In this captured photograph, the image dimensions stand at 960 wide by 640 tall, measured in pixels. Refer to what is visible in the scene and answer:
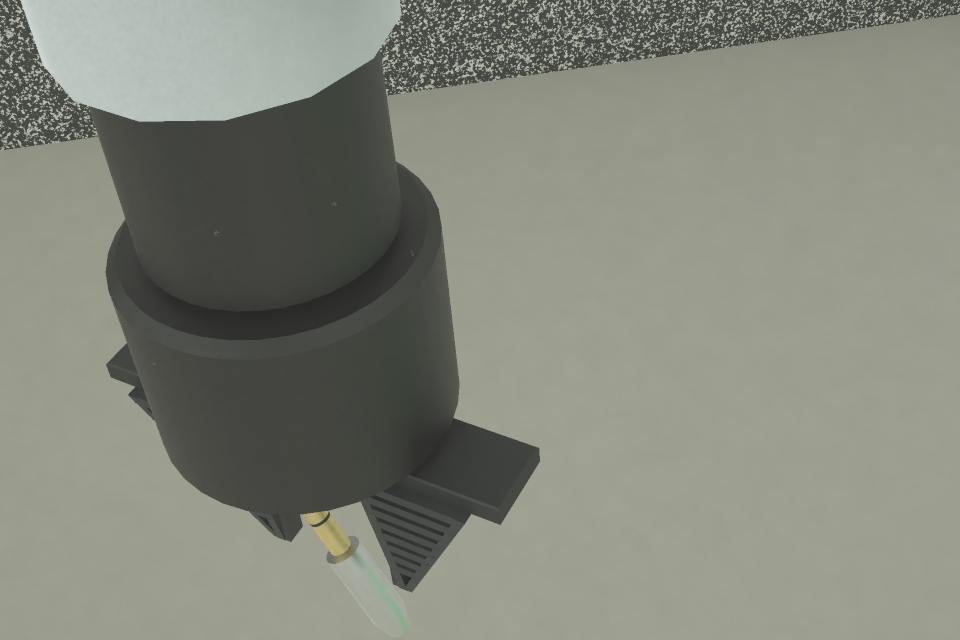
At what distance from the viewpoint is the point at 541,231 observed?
2.178m

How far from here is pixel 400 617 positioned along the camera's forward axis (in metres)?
0.378

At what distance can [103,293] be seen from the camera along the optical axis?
207.3cm

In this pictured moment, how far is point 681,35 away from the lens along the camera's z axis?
2.595 meters

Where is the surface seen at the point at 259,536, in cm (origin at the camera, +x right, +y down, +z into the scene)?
(-28.7, 28.1, 168.9)

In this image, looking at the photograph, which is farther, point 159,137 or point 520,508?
point 520,508

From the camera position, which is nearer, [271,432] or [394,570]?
[271,432]

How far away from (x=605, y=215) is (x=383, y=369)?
1955 millimetres

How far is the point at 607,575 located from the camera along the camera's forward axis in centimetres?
163.2

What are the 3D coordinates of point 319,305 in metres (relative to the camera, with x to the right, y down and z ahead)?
(-0.033, -0.003, 0.269)

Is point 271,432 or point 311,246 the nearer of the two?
point 311,246

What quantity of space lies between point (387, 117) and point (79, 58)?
0.065 meters

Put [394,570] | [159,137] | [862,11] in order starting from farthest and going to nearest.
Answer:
[862,11] > [394,570] > [159,137]

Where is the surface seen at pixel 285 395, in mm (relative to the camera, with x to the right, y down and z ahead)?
(-40, 16, 270)

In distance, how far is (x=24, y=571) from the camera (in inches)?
65.03

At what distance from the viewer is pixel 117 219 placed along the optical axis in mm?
2224

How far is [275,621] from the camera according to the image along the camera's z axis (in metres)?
1.587

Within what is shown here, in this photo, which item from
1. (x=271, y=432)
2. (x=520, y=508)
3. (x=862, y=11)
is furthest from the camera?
(x=862, y=11)

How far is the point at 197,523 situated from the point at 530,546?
438mm

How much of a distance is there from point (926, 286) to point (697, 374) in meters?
0.433

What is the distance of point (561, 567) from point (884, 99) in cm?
129.6

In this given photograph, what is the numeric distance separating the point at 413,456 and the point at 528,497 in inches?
56.98

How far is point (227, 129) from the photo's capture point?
234 millimetres
